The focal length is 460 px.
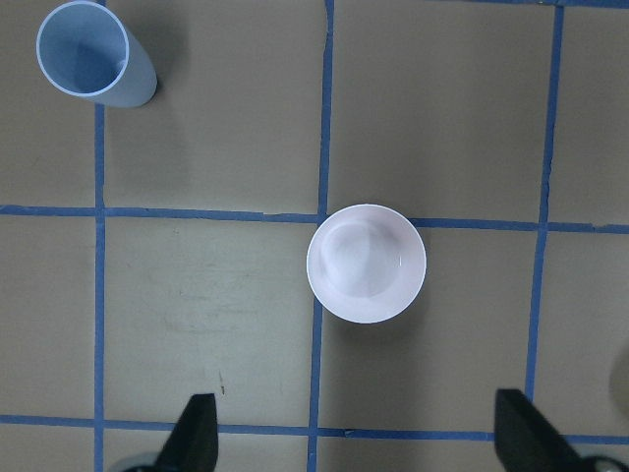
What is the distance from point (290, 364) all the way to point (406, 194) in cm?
22.6

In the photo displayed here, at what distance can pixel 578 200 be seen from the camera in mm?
493

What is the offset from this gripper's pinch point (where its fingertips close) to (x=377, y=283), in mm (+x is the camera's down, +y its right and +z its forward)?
(-7, 54, 337)

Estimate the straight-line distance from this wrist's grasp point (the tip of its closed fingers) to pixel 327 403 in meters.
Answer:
0.371

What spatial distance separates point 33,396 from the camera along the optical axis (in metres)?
0.504

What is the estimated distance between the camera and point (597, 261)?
1.634 feet

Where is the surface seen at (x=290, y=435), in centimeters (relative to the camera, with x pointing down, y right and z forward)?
(22.1, -3.0, 51.1)

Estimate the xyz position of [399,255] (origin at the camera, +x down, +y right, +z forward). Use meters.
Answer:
(0.019, 0.088, 0.489)

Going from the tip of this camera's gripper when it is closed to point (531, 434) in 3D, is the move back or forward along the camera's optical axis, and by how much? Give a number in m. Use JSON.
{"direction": "back", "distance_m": 0.040}

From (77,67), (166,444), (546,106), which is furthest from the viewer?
(546,106)

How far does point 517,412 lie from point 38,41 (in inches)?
17.65

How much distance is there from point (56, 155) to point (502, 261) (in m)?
0.494

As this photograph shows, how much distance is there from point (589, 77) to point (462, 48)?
0.139m

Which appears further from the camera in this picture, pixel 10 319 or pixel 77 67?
pixel 10 319

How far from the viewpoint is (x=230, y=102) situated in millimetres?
483

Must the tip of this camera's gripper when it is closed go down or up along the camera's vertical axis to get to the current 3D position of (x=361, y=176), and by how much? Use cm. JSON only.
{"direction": "up", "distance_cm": 12.3}

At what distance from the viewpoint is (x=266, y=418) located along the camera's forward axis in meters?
0.509

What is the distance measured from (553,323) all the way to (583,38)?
12.06 inches

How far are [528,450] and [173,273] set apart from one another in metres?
0.430

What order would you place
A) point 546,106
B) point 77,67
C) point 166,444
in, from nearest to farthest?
point 166,444
point 77,67
point 546,106

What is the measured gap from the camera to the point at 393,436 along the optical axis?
51.2 cm

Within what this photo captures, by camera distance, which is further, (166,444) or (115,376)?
(115,376)

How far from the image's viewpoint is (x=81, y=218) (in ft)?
1.609

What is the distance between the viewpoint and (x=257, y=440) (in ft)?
1.675

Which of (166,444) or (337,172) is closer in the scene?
(166,444)

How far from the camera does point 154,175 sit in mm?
488

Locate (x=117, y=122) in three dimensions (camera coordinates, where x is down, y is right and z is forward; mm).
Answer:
(-123, -212, 485)
